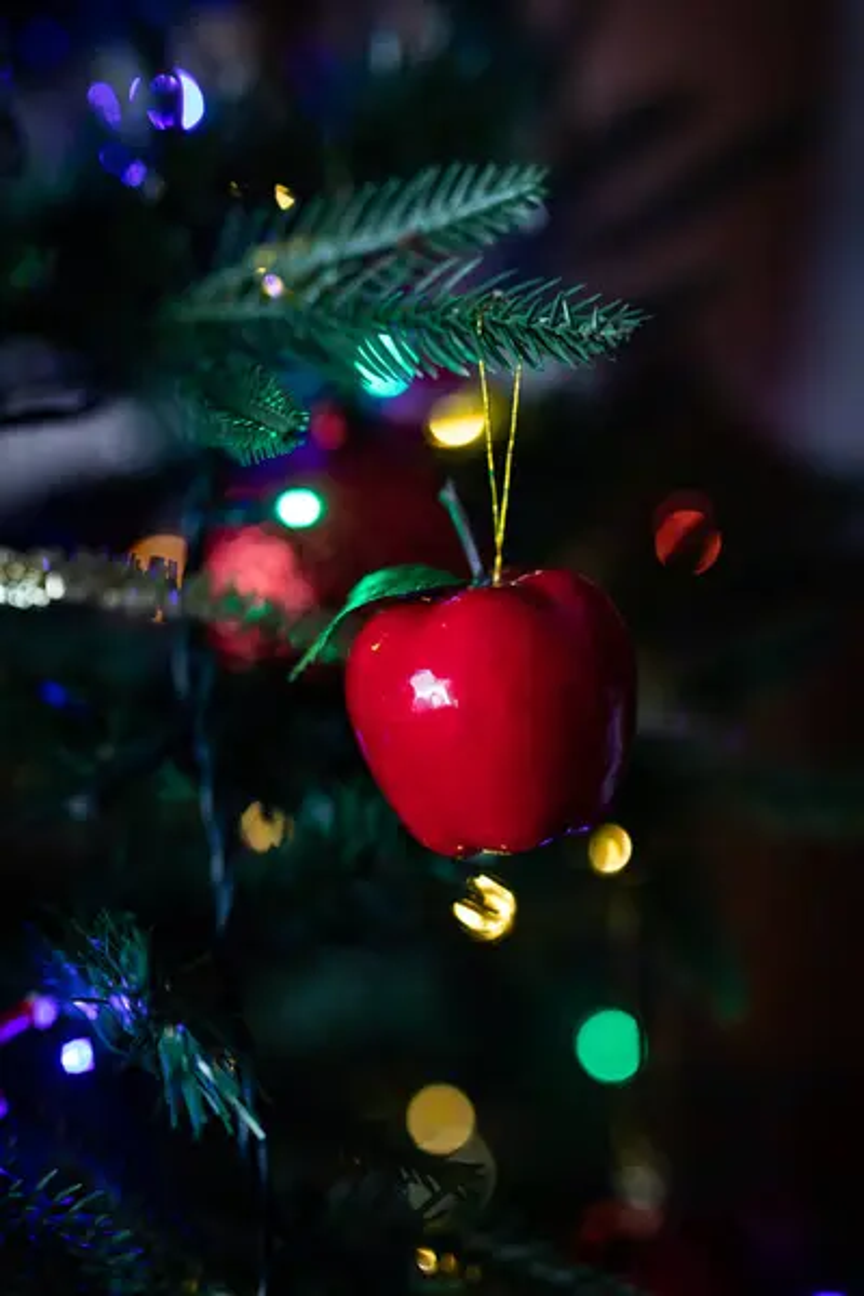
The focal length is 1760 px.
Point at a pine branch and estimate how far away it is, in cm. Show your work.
Location: (420, 322)
Opposite edges: (169, 318), (640, 322)
Apparent size = √((640 - 169)² + (322 - 318)²) = 471 px
True size ≈ 7.8 cm
Depth = focal length × true size / apparent size = 1760 × 7.8 / 471 = 29.1 cm
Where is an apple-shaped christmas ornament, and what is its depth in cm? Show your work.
Location: (489, 696)
Opposite edges: (484, 381), (523, 847)
Apparent size = √((523 - 484)² + (847 - 381)²) = 468 px
True size ≈ 8.0 cm
Depth = focal length × true size / apparent size = 1760 × 8.0 / 468 = 30.1 cm
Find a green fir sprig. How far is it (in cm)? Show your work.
Location: (396, 288)
Opposite edges: (167, 305), (633, 309)
Apparent size = √((633 - 167)² + (309 - 305)²) = 466 px
True size ≈ 7.8 cm
Depth = focal length × true size / apparent size = 1760 × 7.8 / 466 = 29.5 cm
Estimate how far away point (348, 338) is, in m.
0.293
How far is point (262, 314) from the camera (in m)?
0.304
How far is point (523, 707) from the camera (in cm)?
29.7
